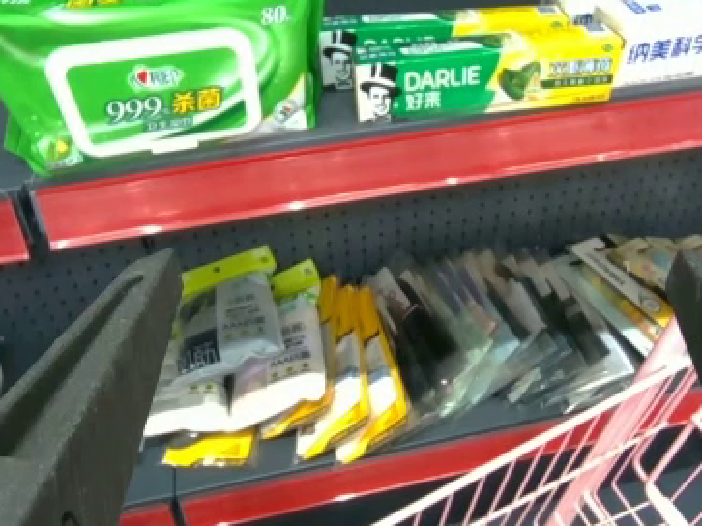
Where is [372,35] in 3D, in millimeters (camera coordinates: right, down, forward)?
(17, -158, 449)

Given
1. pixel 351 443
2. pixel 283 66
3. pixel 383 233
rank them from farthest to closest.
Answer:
1. pixel 383 233
2. pixel 351 443
3. pixel 283 66

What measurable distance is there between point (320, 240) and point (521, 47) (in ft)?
1.543

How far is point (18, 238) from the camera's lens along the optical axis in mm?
418

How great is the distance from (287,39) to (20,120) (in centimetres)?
16.3

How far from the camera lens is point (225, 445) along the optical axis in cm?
72.6

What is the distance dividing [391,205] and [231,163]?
0.444 meters

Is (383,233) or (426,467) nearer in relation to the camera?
(426,467)

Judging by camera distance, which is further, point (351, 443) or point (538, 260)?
point (538, 260)

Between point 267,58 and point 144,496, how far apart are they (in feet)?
1.699

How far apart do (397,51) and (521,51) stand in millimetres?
81

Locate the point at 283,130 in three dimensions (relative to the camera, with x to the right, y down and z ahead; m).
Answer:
(-0.043, -0.087, 0.428)

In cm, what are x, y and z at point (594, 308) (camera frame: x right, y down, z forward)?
(32.6, 6.1, 82.3)

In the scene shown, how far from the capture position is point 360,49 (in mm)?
426

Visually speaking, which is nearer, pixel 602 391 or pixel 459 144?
pixel 459 144

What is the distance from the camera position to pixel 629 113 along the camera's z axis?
450 mm

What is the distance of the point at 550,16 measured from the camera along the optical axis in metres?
0.462

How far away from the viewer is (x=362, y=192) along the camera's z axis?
431 millimetres

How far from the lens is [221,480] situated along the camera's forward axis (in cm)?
70.1

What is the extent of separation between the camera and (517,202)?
2.866 ft

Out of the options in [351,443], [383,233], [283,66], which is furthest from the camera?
[383,233]

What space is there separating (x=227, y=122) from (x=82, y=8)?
0.323 ft

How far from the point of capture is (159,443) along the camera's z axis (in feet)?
2.412
